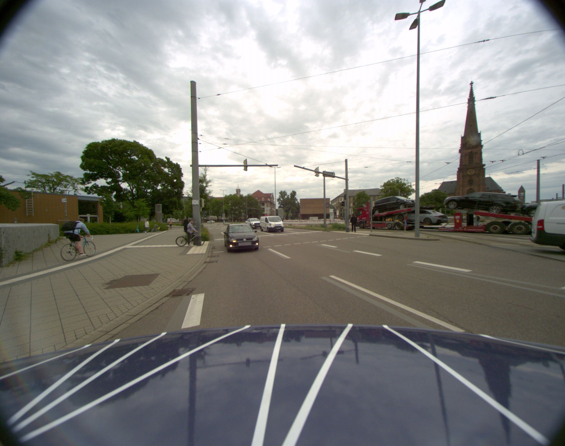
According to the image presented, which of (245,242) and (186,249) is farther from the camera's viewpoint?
(186,249)

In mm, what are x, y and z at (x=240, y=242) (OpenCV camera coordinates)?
(-2173, 888, 9920)

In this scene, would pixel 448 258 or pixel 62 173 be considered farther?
pixel 62 173

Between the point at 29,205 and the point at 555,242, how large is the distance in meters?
42.7

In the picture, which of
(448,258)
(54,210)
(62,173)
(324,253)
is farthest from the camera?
(62,173)

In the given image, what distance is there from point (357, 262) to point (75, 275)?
30.9 ft

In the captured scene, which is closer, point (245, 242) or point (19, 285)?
point (19, 285)

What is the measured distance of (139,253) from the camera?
1052cm

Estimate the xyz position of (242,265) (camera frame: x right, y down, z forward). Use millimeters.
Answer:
(-1591, 1578, 7772)

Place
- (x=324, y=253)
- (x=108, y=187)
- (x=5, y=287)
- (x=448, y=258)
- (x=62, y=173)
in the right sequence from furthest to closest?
(x=62, y=173)
(x=108, y=187)
(x=324, y=253)
(x=448, y=258)
(x=5, y=287)

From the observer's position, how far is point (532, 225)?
23.1ft

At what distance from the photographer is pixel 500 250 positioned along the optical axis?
8562mm

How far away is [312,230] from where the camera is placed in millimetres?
24481

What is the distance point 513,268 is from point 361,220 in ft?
73.3

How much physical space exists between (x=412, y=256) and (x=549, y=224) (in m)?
4.23

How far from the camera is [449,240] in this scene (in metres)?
12.2

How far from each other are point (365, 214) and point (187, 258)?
2363cm

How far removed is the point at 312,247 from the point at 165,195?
45.2m

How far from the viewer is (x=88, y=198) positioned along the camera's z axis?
27.7 meters

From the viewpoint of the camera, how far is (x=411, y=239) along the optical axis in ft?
41.6

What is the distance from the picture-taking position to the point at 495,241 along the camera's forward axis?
1152 cm

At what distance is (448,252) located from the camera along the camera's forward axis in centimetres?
856

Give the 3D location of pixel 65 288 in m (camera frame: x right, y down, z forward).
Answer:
(-5.63, 1.62, 5.12)
